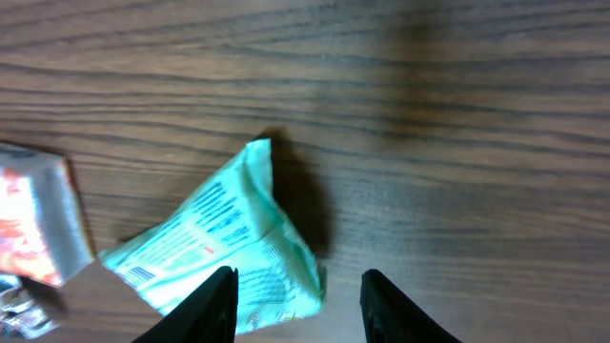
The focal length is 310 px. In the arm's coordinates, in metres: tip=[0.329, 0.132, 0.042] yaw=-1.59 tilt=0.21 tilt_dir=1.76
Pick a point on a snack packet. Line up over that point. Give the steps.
Snack packet: pixel (45, 252)
Spot straight below the gripper: (324, 198)
Offset right in the picture ~ -0.146 m
Offset up in the picture ~ -0.039 m
Picture right, in the arm's axes = (cos(yaw), sin(yaw)) = (cos(-1.59), sin(-1.59)) = (-0.019, -1.000)
Picture up, in the arm's axes = (-sin(yaw), cos(yaw)) = (1.000, -0.019)
Move = offset right * picture right + offset up * picture up = -0.146 * (-0.019, -1.000) + (-0.039) * (1.000, -0.019) = (-0.036, 0.147) m
Target = tip + move = (0.329, 0.132) + (-0.036, 0.147) = (0.293, 0.279) m
Length of the move = sqrt((-0.036)**2 + 0.147**2) = 0.151 m
Lined up to begin with (within 0.02 m)? 0.151 >= 0.02, so no
